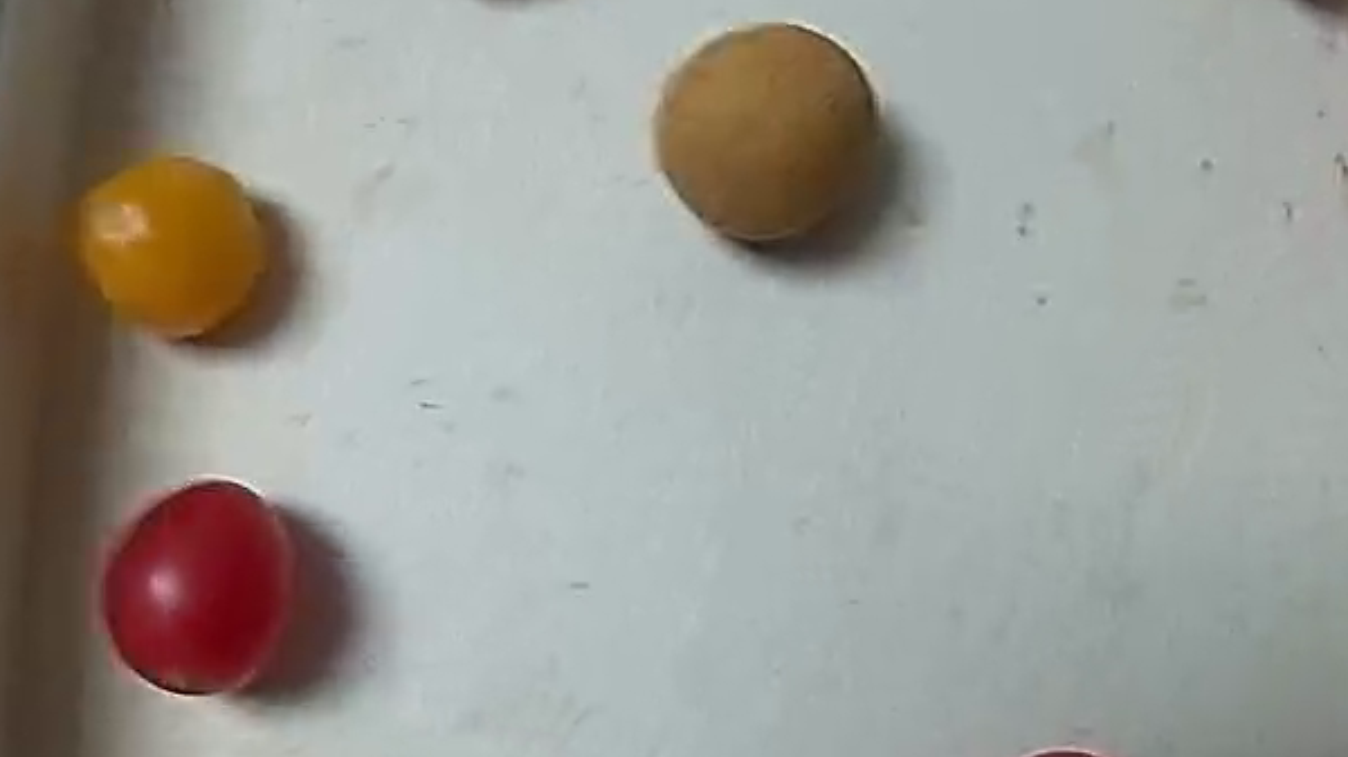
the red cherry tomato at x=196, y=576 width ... 0.8 inches
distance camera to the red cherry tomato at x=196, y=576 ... 5.7 inches
